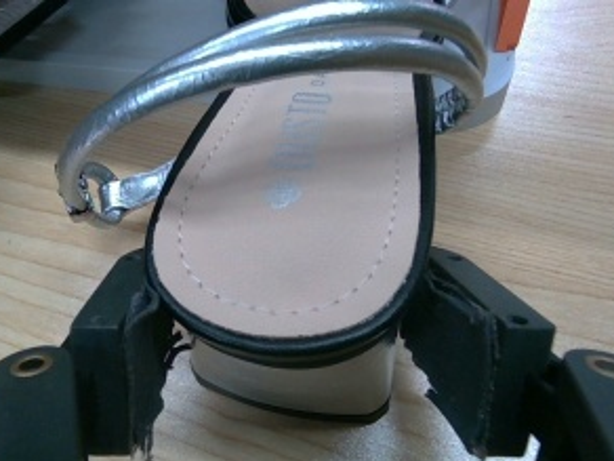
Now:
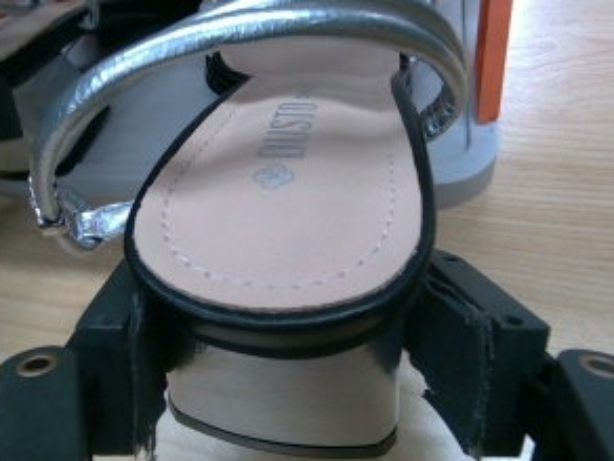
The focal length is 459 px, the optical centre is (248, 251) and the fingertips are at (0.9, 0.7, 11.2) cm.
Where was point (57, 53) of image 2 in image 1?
out of view
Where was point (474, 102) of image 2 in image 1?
[494, 30]
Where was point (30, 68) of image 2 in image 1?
out of view
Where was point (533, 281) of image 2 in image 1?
[526, 205]
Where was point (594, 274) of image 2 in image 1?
[587, 205]
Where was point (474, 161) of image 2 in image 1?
[485, 84]
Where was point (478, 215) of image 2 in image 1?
[481, 142]
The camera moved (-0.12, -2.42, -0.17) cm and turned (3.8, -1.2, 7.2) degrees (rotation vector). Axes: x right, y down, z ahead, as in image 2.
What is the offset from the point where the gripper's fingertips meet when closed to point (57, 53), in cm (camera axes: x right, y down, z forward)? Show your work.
In image 1: out of view, so can't triangulate
Estimated depth ≈ 18.5 cm
Right of the camera ≈ -7.8 cm
Down from the camera ≈ -8.1 cm
From the fingertips = (right, down, depth) - fingertips = (-7.8, -8.1, 18.5) - (0.9, 0.7, 11.2) = (-8.7, -8.8, 7.3) cm
Between the fingers? no
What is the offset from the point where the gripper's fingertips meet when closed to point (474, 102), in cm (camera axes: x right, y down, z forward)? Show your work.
In image 1: (494, 30)
Lens distortion: small
Without the rotation = (494, 30) rotated by (-3.8, 1.2, -7.2) degrees = (471, 36)
Parallax in y = 36 - 102 = -66 px
Pixels from centre = 36 - 251 = -215 px
Depth = (focal length * move down - pixels from centre * move ahead) / parallax = (459 * (-2.42) - (-215) * (-0.17)) / (-66) = (-1110.78 - 36.55) / (-66) = -1147.33 / (-66) = 17.4 cm
Right of the camera = (x - centre x) * depth / focal length = (474 - 248) * 17.4 / 459 = 8.6 cm
Down from the camera = (y - centre y) * depth / focal length = (102 - 251) * 17.4 / 459 = -5.6 cm
From the fingertips = (right, down, depth) - fingertips = (8.6, -5.6, 17.4) - (0.9, 0.7, 11.2) = (7.7, -6.3, 6.2) cm
Between the fingers? no
